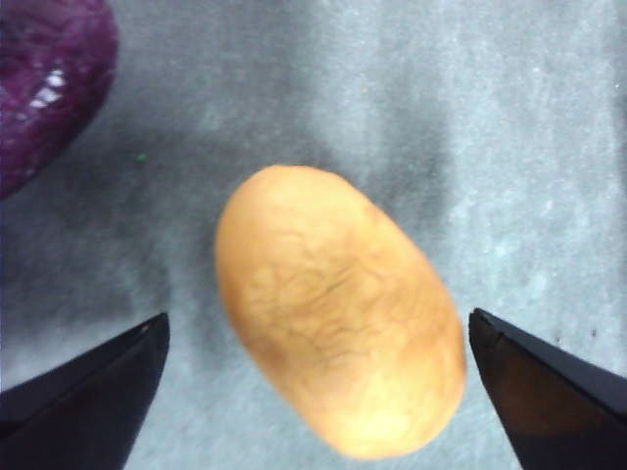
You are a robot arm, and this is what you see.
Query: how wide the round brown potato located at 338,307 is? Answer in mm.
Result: Approximately 54 millimeters.
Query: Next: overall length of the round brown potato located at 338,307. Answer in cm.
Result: Best guess, 8.5 centimeters.
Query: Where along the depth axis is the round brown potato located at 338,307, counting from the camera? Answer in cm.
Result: The camera is 10.9 centimeters from the round brown potato located at 338,307.
